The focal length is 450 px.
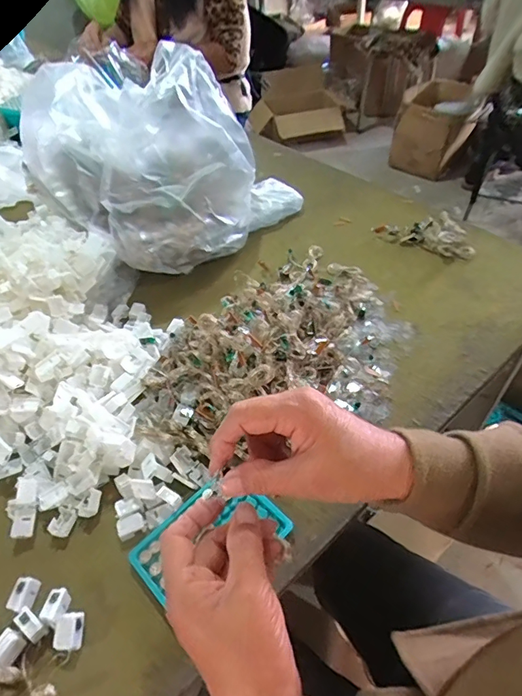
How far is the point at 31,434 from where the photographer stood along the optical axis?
49.5 centimetres

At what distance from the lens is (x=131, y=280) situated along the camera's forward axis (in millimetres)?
682

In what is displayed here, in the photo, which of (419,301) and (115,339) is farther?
(419,301)

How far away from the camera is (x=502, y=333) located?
0.592 meters

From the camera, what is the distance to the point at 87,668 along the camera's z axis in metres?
0.366

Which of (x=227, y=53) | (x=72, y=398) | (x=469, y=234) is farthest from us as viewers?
(x=227, y=53)

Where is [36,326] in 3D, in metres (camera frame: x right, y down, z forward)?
(-0.262, -0.025, 0.521)

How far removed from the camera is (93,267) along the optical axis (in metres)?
0.585

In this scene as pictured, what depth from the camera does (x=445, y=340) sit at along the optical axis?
1.917 ft

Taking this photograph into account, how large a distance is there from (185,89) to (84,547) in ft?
1.873

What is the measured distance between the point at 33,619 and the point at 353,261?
2.029 feet

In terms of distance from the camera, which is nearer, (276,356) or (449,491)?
(449,491)

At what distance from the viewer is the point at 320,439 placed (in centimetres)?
27.7

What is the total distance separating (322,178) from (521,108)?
3.481 feet

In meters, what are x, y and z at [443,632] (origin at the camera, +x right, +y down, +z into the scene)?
(0.188, 0.294, 0.461)

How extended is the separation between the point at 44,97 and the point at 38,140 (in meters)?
0.075

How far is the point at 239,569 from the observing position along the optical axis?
27.4cm

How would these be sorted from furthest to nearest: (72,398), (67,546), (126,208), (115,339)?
(126,208)
(115,339)
(72,398)
(67,546)

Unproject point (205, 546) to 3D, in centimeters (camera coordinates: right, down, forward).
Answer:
(-3.8, 13.6, 30.5)

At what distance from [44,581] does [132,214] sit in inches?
18.14

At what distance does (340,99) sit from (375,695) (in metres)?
2.819

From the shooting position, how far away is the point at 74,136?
0.600 metres
